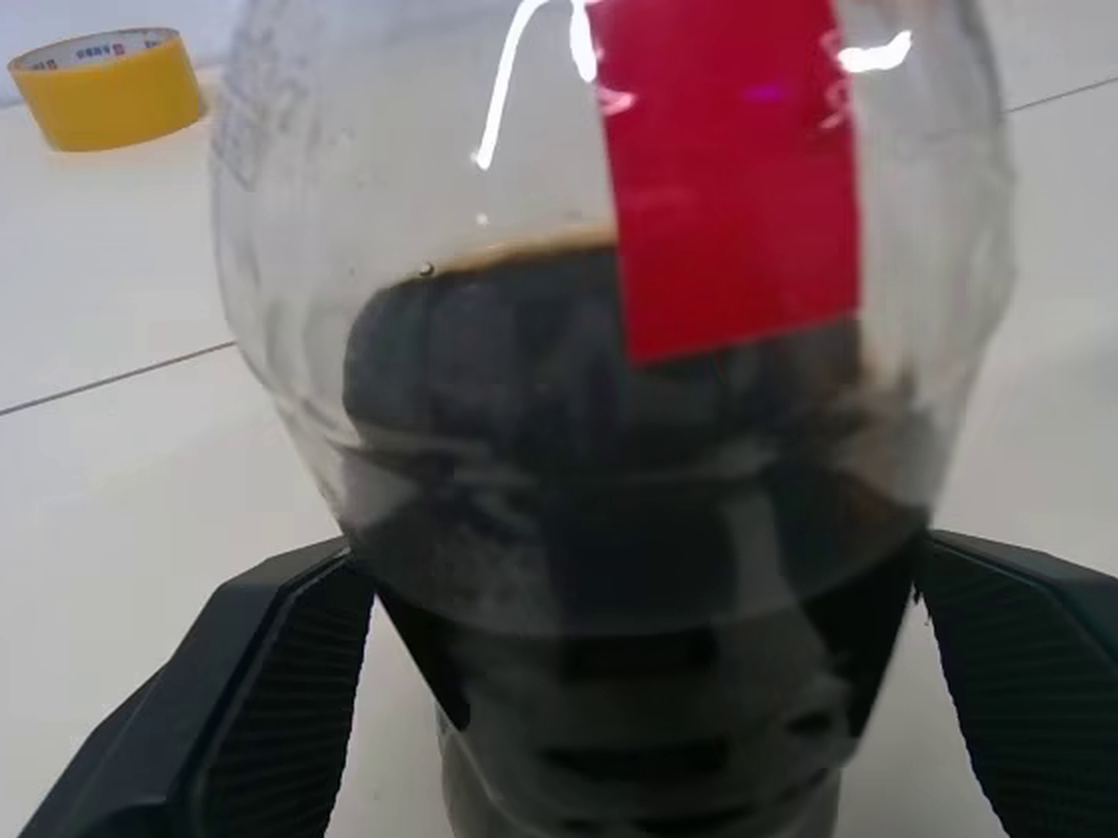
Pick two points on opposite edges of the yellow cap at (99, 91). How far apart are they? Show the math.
True span ≈ 8.2 cm
Edges: (31, 109), (190, 69)
Span in pixels = √((190 − 31)² + (109 − 69)²) = 164 px
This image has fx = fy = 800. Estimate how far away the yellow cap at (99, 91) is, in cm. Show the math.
Depth = focal length × true span / span in pixels = 800 × 8.2 / 164 = 40.0 cm
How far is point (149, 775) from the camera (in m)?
0.06
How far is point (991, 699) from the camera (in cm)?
8.2
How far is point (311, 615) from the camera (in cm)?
7.7
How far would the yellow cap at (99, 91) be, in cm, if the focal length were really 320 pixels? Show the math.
Depth = focal length × true span / span in pixels = 320 × 8.2 / 164 = 16.0 cm
